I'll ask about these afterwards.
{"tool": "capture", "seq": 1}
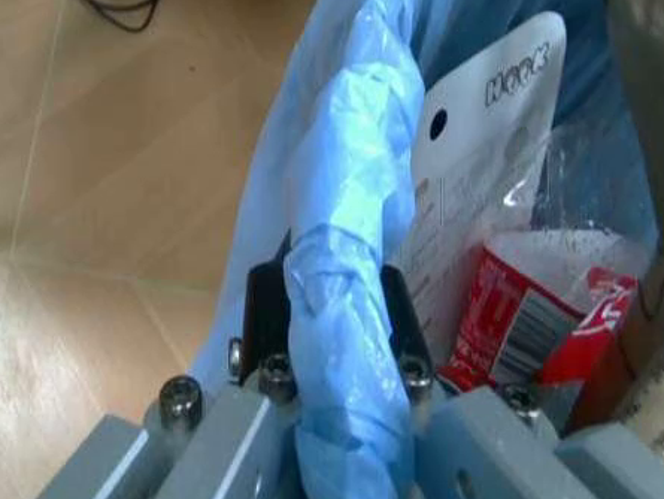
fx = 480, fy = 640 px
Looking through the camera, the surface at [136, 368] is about 81.8 cm away.
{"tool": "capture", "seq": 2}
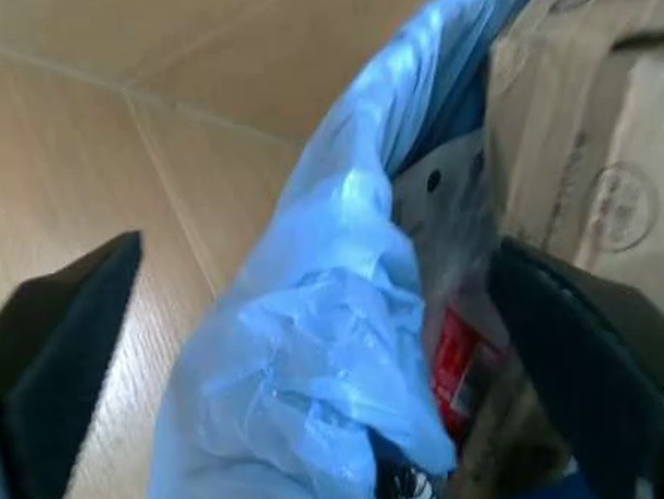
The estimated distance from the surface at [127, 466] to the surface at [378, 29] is 35.9 cm.
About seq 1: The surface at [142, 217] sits 88.3 cm from the camera.
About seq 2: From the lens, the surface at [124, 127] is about 39.5 cm away.
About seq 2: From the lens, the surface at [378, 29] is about 47.0 cm away.
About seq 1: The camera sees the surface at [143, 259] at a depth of 86.7 cm.
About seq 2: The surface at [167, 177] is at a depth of 39.2 cm.
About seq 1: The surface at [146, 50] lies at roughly 96.5 cm from the camera.
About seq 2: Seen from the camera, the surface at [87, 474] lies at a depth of 32.6 cm.
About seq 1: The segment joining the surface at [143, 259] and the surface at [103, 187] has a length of 12.7 cm.
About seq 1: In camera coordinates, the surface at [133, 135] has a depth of 91.2 cm.
